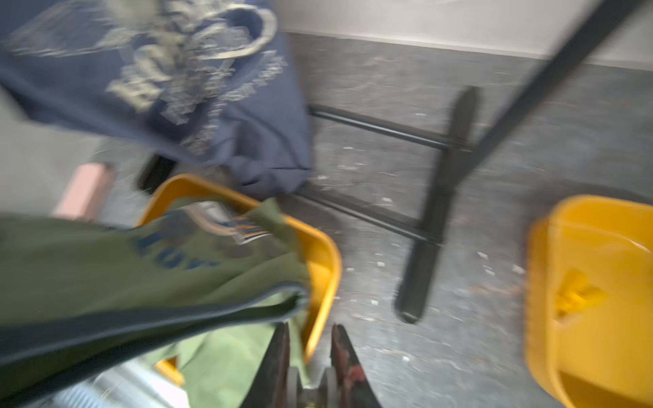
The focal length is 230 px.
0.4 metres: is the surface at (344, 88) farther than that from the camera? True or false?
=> True.
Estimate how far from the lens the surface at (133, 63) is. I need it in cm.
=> Depth: 26.4 centimetres.
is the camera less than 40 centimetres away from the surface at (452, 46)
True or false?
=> False.
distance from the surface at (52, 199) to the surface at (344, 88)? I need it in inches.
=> Just about 30.4 inches.
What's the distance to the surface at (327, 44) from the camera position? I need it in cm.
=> Its depth is about 54.3 centimetres.
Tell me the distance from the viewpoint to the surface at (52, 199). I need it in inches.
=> Approximately 22.9 inches.
